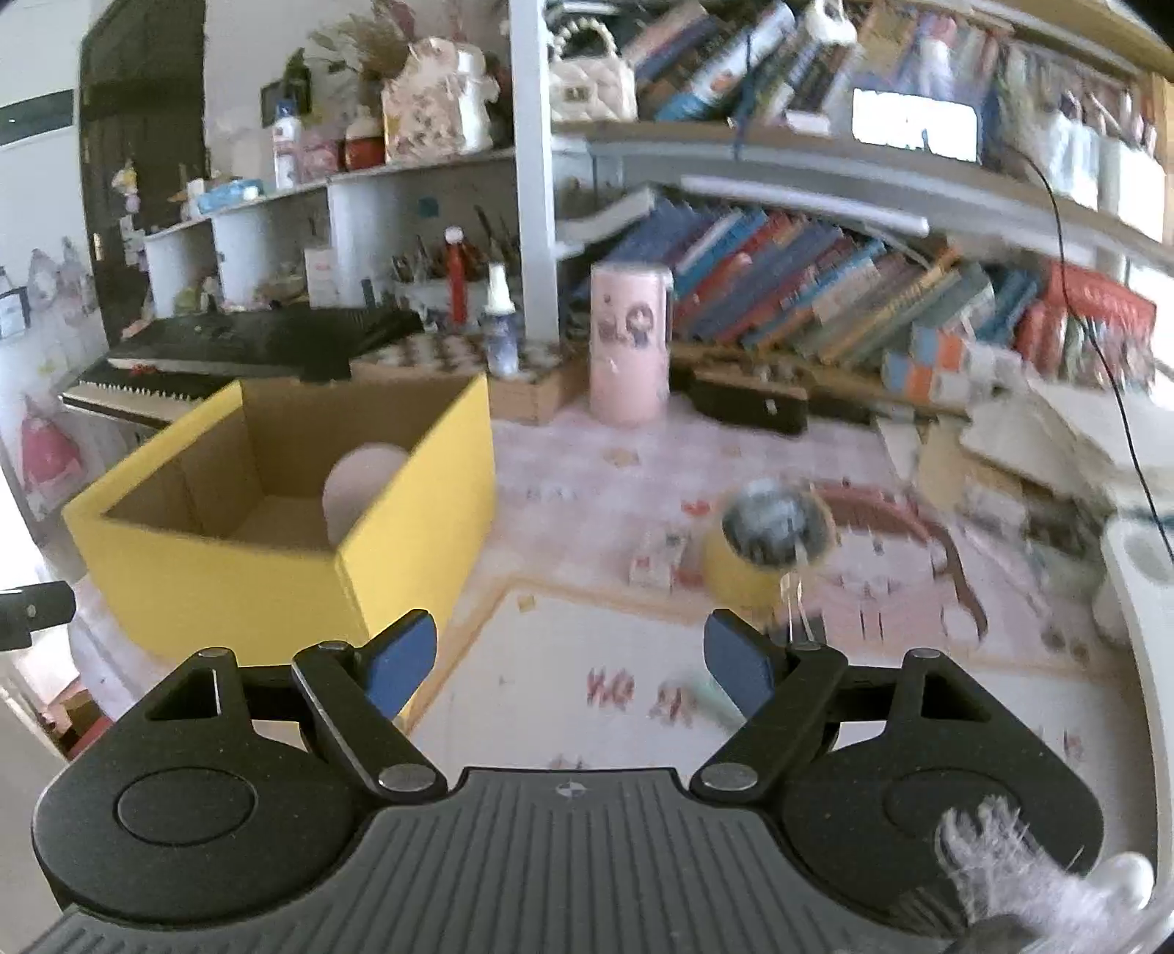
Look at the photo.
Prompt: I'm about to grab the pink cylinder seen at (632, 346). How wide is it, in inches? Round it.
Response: Close to 3in.

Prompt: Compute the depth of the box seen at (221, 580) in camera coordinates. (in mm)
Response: I'd say 226mm.

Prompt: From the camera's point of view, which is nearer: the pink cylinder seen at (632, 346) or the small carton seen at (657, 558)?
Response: The small carton, by the look of it.

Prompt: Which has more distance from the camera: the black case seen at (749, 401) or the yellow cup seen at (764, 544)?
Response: Looks like the black case.

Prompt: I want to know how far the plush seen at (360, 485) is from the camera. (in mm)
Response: Maybe 363mm.

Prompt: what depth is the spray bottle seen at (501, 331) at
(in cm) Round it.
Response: Roughly 57cm.

